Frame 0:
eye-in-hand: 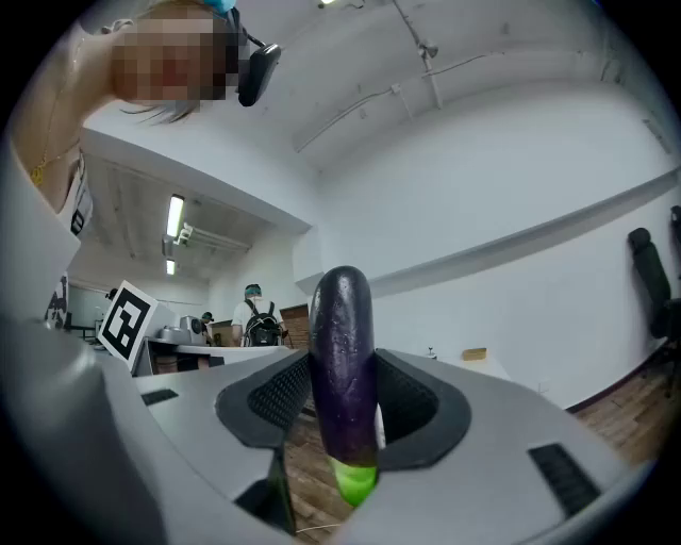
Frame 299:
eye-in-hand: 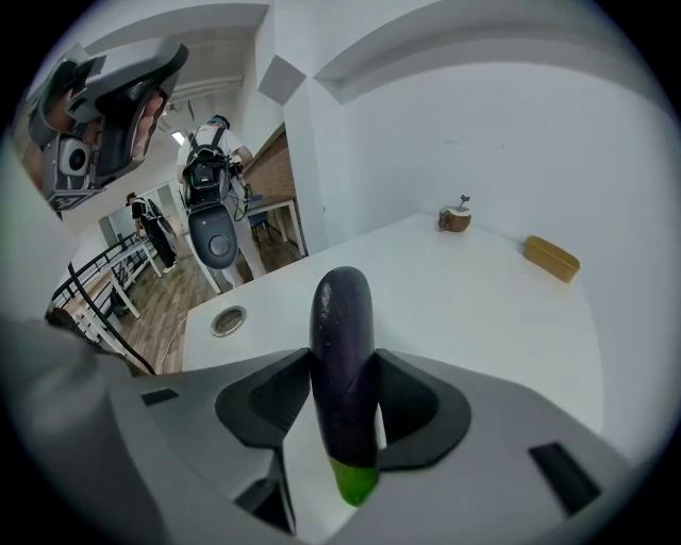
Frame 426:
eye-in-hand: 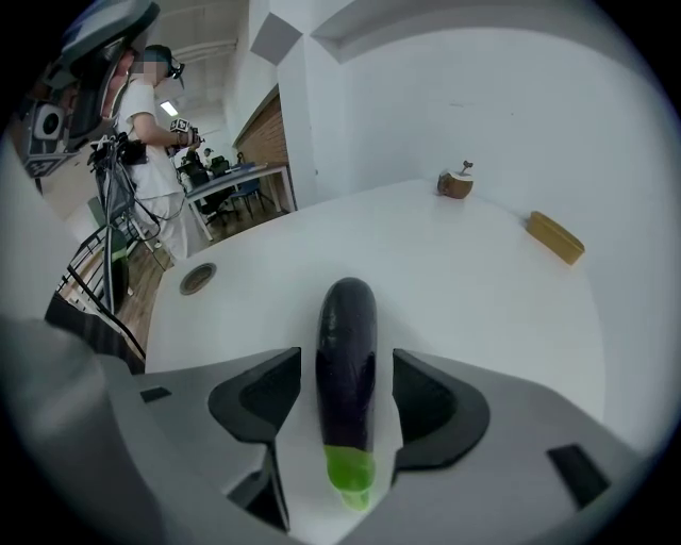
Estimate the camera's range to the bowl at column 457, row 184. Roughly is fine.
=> 0.4 metres
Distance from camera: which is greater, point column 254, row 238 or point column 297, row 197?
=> point column 297, row 197
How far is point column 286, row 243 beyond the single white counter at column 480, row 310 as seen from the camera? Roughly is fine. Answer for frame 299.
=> 2.6 metres
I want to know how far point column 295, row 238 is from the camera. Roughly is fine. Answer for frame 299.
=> 2.5 metres
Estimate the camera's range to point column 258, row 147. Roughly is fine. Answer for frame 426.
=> 2.2 metres
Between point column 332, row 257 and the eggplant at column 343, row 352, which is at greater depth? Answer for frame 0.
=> point column 332, row 257
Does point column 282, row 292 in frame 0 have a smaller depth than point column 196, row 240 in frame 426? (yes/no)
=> no
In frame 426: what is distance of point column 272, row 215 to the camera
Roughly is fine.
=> 2.5 metres
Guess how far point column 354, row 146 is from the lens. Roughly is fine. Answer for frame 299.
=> 0.8 metres
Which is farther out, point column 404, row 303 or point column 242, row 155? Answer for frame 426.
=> point column 242, row 155
